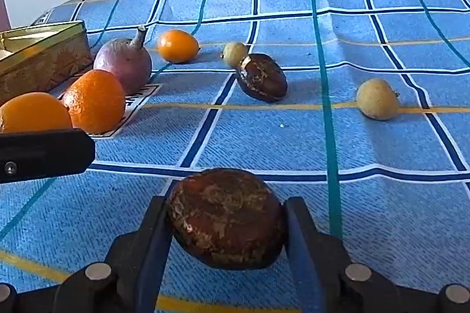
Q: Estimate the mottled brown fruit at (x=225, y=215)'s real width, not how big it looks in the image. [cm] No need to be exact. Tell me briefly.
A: 4 centimetres or so.
